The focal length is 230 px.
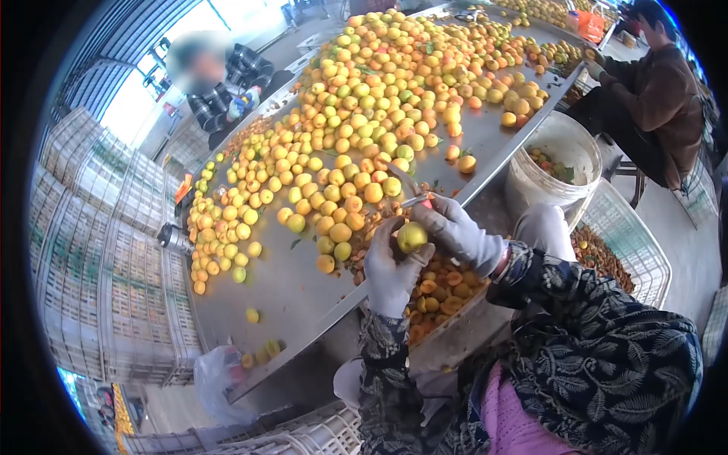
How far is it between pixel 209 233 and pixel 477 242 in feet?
2.573

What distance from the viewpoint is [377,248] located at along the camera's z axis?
11.99 inches

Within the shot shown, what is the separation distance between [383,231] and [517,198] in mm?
603

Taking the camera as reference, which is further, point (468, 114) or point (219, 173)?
point (219, 173)

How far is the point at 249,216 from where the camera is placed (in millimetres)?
631

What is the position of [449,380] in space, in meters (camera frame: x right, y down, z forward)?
(0.137, 0.313, 0.394)

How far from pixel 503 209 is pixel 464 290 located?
19.83 inches

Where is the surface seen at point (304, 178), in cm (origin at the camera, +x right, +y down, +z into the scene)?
(-21.5, -14.0, 60.9)

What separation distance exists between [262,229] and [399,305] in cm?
53.8

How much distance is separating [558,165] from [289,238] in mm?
976

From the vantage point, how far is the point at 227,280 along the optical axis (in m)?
0.613

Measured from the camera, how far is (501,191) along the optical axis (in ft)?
2.957

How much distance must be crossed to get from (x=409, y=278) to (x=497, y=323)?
0.644m

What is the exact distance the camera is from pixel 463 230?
0.936ft

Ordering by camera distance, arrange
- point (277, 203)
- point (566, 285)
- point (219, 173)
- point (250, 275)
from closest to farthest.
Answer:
1. point (566, 285)
2. point (250, 275)
3. point (277, 203)
4. point (219, 173)

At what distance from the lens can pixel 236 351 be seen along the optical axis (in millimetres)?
493

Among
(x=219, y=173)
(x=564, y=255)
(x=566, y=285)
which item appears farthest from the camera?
(x=219, y=173)

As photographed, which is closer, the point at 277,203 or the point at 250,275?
the point at 250,275

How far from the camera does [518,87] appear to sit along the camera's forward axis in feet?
1.828

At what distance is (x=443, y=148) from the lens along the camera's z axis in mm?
585

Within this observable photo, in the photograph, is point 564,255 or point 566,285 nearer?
point 566,285

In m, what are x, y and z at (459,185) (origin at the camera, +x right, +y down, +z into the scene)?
(0.183, -0.105, 0.528)

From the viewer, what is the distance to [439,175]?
0.559 m
